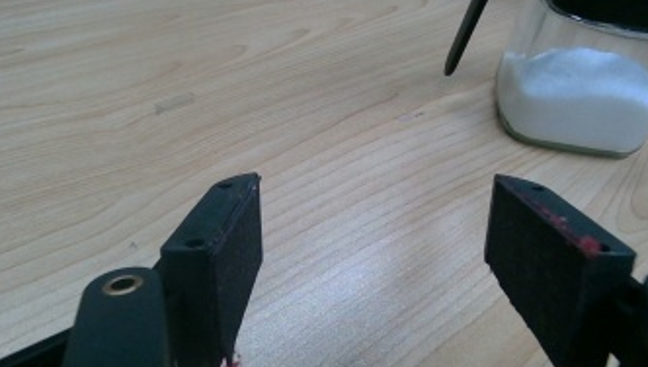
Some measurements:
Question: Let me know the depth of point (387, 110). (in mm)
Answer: 232 mm.

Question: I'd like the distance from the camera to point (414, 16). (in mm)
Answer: 321 mm.

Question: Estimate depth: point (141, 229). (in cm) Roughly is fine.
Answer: 17 cm.

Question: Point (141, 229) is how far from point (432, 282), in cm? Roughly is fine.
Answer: 11 cm.

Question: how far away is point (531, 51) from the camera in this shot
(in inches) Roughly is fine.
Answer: 8 in.

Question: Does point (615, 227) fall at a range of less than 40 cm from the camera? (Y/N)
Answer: Y.

